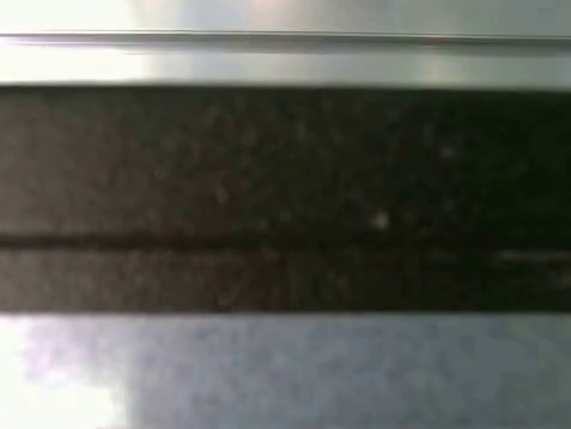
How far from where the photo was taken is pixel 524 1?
219mm

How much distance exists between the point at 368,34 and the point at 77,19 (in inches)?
4.97

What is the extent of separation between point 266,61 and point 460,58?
9.9 centimetres

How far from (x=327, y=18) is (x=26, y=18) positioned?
0.13 metres

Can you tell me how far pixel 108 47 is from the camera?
20.2 centimetres

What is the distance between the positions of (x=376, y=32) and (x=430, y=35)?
0.095 ft

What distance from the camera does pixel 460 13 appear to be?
0.716 ft

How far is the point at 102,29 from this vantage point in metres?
0.20

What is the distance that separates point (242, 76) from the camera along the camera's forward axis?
0.684ft

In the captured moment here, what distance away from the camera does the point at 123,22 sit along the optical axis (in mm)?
202

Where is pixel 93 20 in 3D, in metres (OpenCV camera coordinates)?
(-0.082, -0.083, 0.201)

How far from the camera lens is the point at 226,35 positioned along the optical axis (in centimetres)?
20.7

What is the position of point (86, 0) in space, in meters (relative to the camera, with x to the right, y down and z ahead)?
(-0.085, -0.092, 0.202)

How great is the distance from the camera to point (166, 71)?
20.5cm

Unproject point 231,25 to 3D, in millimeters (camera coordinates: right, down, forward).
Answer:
(-23, -81, 206)

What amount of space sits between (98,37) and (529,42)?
19.0 cm

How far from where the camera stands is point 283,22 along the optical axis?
209mm
